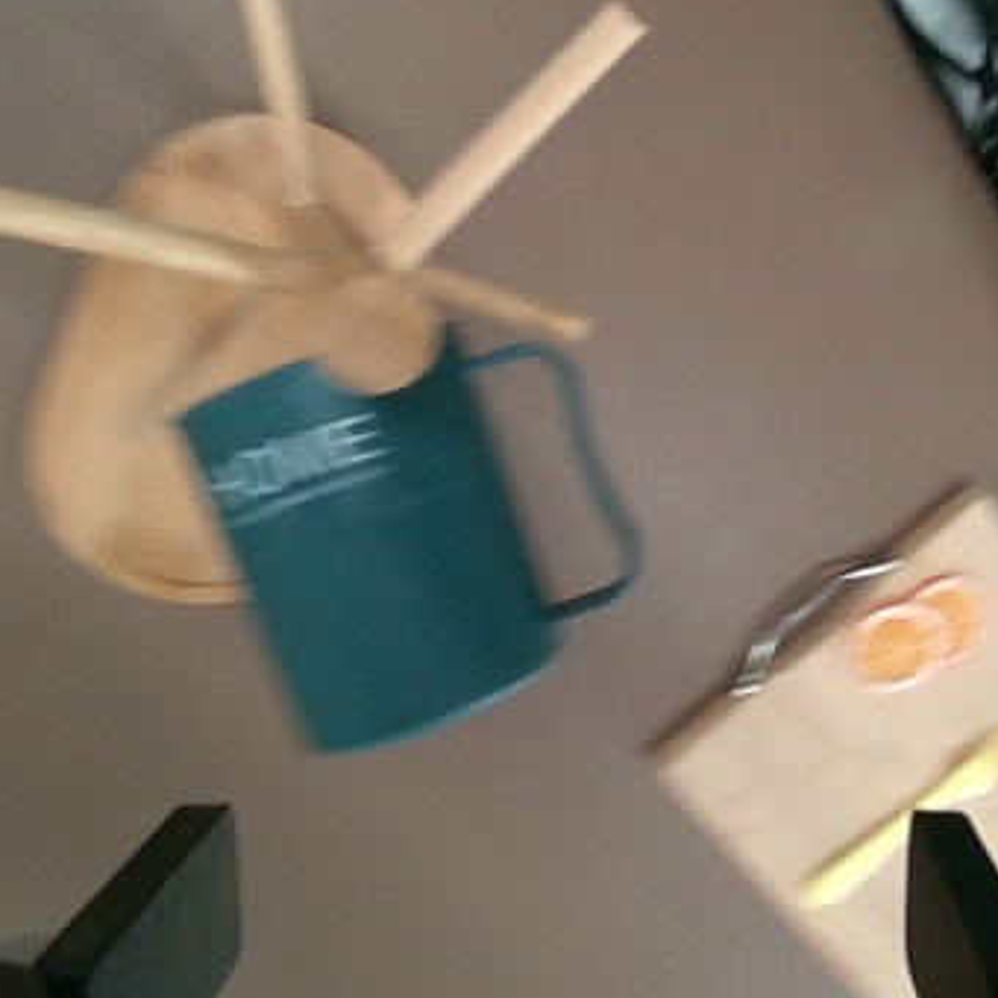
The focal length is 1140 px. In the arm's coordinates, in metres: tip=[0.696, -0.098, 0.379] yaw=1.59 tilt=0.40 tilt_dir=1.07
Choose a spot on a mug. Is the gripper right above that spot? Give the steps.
Mug: at (385, 567)
Where the gripper would land: (419, 564)
Offset right in the image ~ -0.008 m
Offset up in the image ~ -0.001 m
Image right, in the arm's axes = (cos(yaw), sin(yaw)) = (cos(1.59), sin(1.59)) = (-0.019, 1.000)
Image up, in the arm's axes = (-sin(yaw), cos(yaw)) = (-1.000, -0.019)
Move = offset right * image right + offset up * image up = -0.008 * (-0.019, 1.000) + (-0.001) * (-1.000, -0.019) = (0.001, -0.008) m
Target = tip + move = (0.696, -0.098) + (0.001, -0.008) = (0.697, -0.106) m
Length of the move = sqrt(0.001**2 + (-0.008)**2) = 0.008 m
Lined up (within 0.02 m)? 0.008 < 0.02, so yes
